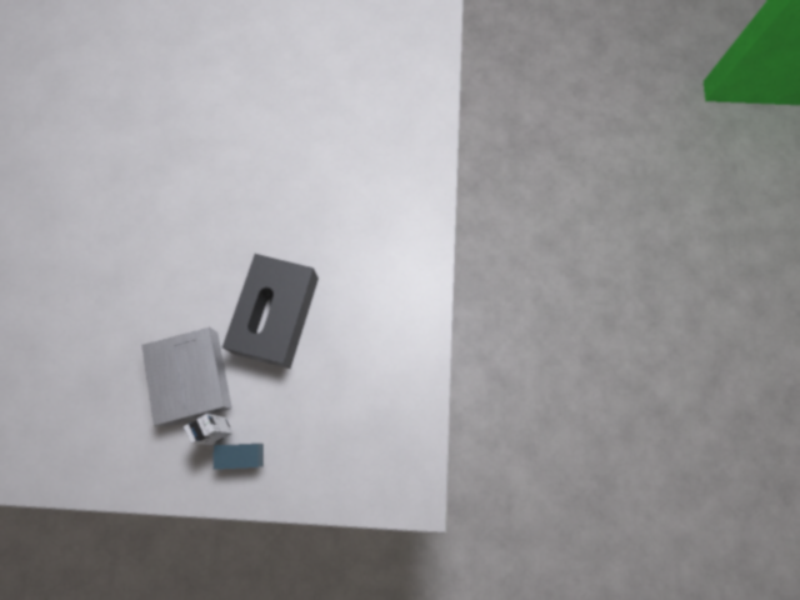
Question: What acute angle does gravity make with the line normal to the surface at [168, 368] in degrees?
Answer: 0

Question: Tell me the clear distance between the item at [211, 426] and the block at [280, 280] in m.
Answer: 0.08

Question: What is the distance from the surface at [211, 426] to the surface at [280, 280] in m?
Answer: 0.19

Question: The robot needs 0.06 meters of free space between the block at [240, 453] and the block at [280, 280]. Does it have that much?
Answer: Yep

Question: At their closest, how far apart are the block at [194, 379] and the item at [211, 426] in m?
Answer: 0.01

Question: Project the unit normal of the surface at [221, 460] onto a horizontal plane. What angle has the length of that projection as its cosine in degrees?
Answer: 90

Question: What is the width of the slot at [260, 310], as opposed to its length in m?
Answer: 0.02

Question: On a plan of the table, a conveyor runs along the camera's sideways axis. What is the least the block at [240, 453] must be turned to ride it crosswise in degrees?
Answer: 89

